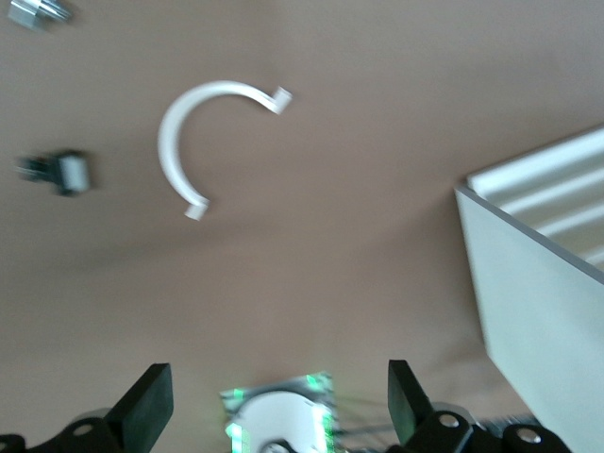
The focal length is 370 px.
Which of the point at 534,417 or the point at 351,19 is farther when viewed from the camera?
the point at 534,417

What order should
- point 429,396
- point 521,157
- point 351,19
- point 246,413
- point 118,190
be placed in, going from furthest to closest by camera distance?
point 429,396 > point 246,413 > point 521,157 > point 118,190 > point 351,19

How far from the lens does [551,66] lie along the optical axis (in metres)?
0.470

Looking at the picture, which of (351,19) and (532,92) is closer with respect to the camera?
(351,19)

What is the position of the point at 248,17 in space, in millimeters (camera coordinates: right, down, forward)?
(-62, -237, 403)

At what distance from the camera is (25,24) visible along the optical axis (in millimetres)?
372

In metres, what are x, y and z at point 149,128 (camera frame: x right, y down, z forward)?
(-0.187, -0.123, 0.438)

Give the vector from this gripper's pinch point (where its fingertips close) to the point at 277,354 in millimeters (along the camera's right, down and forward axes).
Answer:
(-35, 147, 453)

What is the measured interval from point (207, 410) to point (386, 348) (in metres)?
0.339

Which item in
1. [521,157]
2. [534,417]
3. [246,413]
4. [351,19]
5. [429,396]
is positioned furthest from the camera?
[534,417]

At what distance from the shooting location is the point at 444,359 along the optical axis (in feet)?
2.215

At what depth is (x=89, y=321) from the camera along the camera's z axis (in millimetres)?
541

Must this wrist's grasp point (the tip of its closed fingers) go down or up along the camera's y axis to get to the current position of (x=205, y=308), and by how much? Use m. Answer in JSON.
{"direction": "down", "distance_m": 0.056}

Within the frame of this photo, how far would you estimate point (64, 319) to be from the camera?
0.534 m

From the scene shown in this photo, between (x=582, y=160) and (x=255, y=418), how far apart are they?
0.655 m

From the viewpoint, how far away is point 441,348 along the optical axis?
66.3cm

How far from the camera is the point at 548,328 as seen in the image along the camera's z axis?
40.9 cm

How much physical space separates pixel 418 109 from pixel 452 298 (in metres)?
0.323

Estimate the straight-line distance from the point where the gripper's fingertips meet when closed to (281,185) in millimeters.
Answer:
349

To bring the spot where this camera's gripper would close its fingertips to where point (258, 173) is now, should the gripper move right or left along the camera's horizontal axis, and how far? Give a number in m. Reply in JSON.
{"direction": "left", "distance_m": 0.051}

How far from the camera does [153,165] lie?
458 mm

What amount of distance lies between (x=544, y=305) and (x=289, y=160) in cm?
34.3

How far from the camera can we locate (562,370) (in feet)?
1.354

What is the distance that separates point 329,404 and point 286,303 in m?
0.253

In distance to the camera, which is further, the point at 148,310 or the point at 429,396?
the point at 429,396

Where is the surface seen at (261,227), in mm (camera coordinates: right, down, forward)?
(-60, -4, 513)

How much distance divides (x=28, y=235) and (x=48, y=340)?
0.577ft
